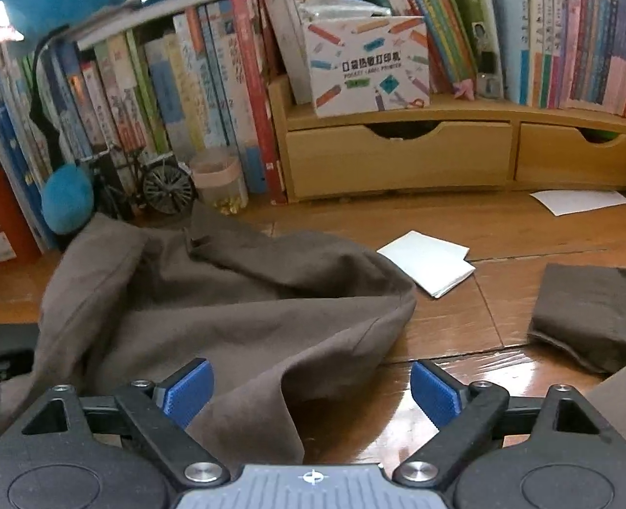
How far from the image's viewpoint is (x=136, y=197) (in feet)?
1.33

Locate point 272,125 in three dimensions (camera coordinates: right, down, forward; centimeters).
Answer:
(-4.1, -13.2, 35.8)

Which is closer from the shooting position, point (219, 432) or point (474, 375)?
point (219, 432)

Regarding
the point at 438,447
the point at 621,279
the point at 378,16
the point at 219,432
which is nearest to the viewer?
the point at 438,447

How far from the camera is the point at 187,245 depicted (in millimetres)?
295

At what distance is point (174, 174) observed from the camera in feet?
1.27

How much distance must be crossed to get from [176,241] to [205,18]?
23.8 centimetres

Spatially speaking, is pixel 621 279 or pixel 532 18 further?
pixel 532 18

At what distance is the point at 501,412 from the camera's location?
7.7 centimetres

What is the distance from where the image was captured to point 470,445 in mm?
62

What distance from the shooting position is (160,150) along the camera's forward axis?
39.9 centimetres

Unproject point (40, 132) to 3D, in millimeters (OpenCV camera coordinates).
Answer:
(-332, -158, 342)

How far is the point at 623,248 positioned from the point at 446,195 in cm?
20.3

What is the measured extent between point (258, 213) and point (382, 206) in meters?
0.13

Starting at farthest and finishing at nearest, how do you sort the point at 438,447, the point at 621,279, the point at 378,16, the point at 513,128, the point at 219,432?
the point at 513,128
the point at 378,16
the point at 621,279
the point at 219,432
the point at 438,447

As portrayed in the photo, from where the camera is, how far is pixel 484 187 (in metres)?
0.37

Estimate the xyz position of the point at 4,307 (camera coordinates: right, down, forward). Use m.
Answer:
(-0.381, 0.056, 0.330)

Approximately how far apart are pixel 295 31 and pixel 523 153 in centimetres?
28.2

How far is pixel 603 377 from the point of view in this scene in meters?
0.17

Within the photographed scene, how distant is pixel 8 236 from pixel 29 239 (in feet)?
0.11

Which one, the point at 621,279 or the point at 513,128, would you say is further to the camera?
the point at 513,128

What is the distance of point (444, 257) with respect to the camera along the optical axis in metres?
0.29

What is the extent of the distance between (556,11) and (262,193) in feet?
1.37
